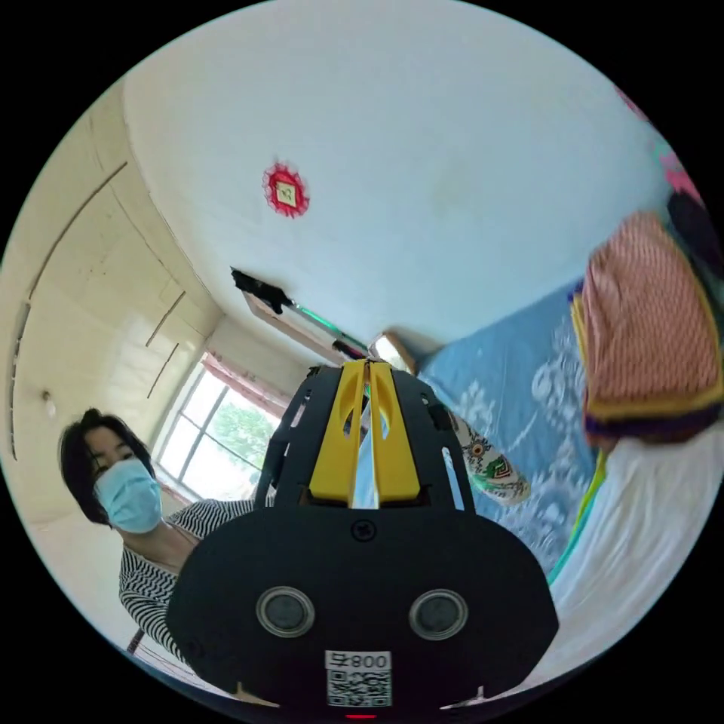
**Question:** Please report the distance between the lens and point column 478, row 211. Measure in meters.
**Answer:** approximately 0.534 m

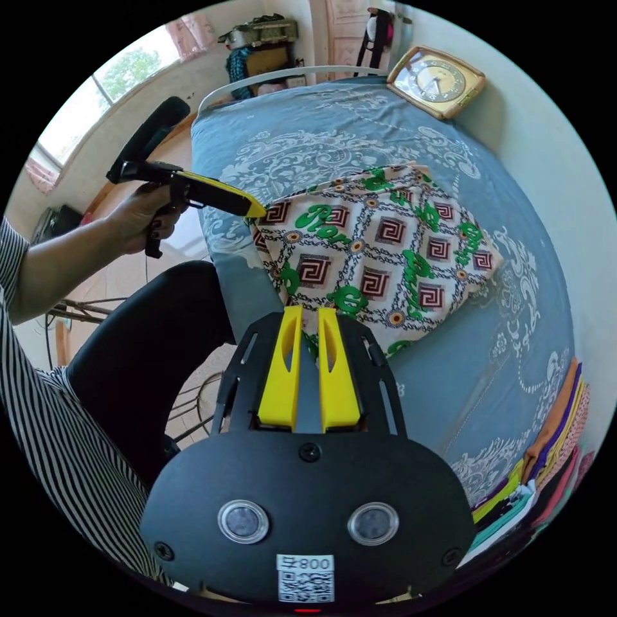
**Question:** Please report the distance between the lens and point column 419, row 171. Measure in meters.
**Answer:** approximately 0.297 m

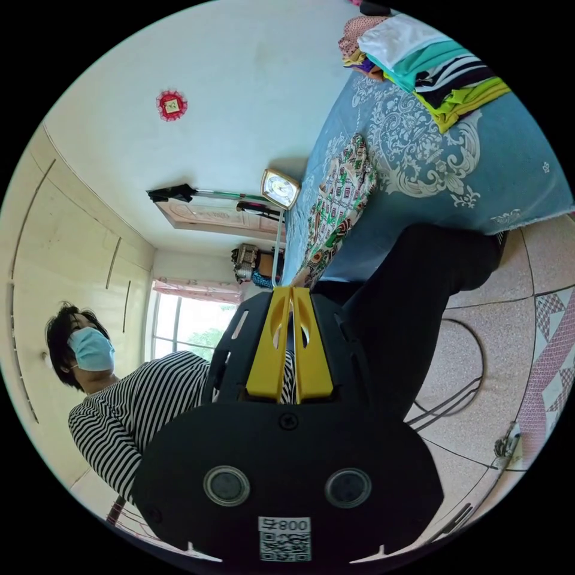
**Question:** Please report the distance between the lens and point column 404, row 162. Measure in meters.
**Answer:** approximately 0.277 m

